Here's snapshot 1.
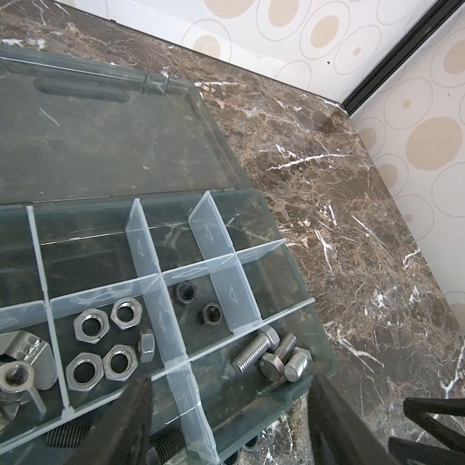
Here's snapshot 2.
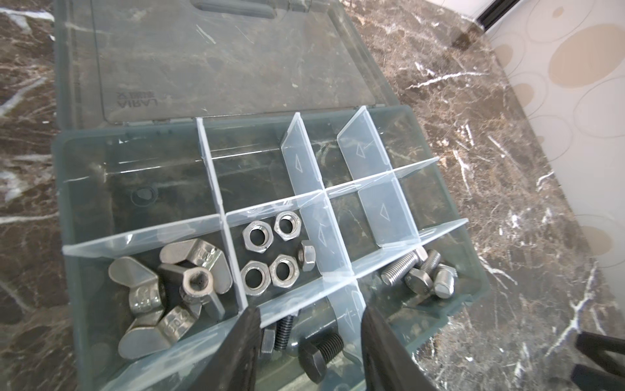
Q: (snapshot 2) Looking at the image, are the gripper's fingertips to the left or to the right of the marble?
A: Left.
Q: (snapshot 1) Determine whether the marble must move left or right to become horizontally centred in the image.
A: Left.
